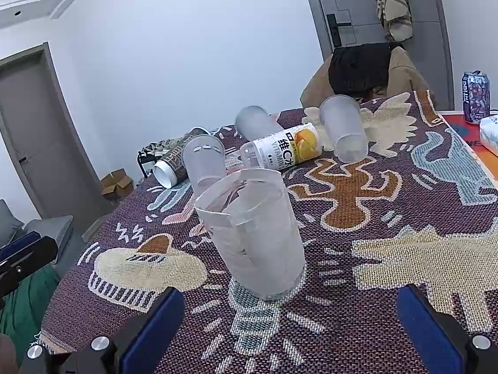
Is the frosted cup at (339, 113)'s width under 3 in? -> Yes.
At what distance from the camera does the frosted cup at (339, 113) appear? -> About 18.2 in from the camera.
